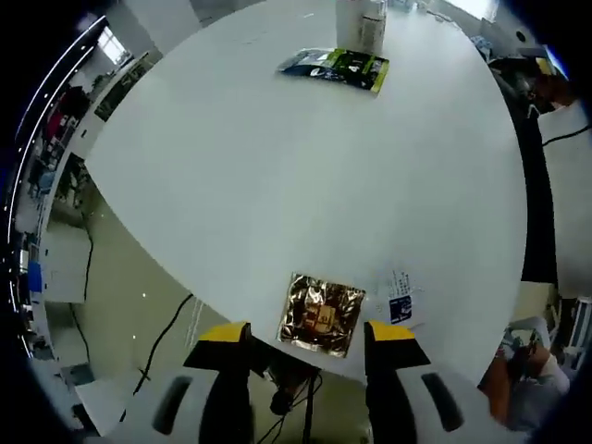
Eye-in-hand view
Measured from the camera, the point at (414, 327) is 145 mm away.
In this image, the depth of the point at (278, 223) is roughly 179 mm.
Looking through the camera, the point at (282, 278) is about 169 mm away.
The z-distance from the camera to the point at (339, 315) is 154 mm.
